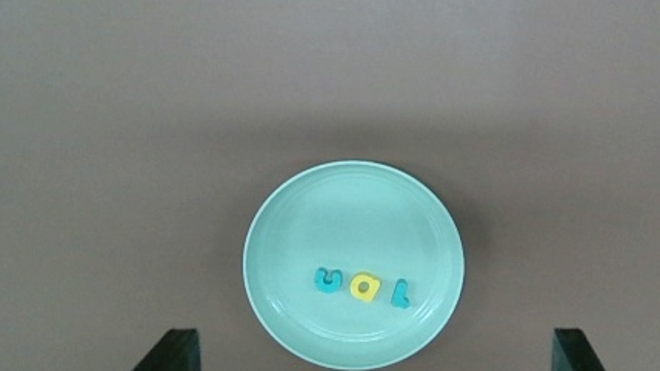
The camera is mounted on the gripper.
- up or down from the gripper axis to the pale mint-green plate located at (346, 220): down
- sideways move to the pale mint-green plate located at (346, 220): 5 cm to the left
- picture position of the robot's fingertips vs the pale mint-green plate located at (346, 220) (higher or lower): lower
